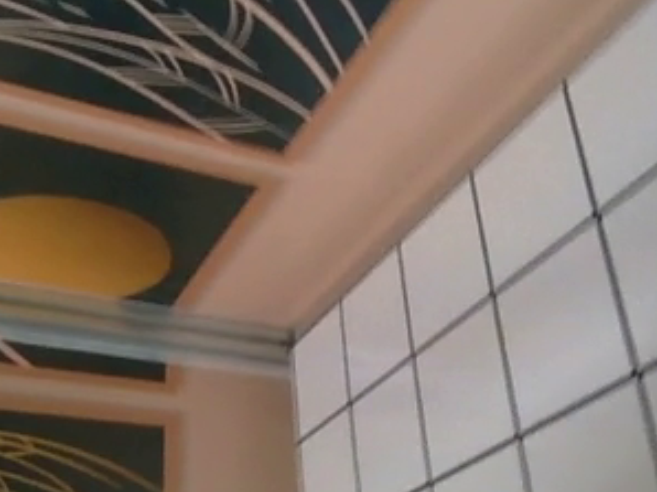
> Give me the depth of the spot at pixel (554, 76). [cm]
Approximately 57.2 cm.
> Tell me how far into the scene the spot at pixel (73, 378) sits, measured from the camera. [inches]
Approximately 31.9 in.
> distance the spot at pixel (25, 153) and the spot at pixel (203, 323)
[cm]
Approximately 28.6 cm.
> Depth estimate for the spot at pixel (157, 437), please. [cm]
Approximately 81.7 cm.
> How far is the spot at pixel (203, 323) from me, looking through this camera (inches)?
Approximately 34.2 in.
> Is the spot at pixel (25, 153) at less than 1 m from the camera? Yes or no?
Yes.
